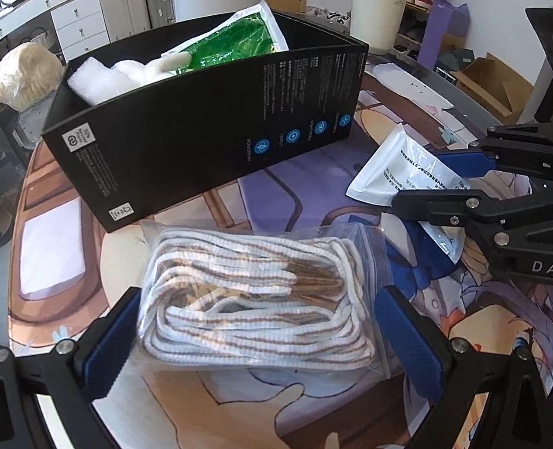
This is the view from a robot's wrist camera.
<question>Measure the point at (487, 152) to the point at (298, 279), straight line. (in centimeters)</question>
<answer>14.4 centimeters</answer>
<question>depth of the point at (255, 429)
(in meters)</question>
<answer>0.085 meters</answer>
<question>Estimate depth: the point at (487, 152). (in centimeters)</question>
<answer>12.7 centimeters</answer>
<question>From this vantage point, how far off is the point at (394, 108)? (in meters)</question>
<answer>0.219 meters</answer>
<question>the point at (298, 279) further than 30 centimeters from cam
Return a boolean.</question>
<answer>False</answer>
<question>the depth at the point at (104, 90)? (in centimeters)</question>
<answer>10.7 centimeters</answer>
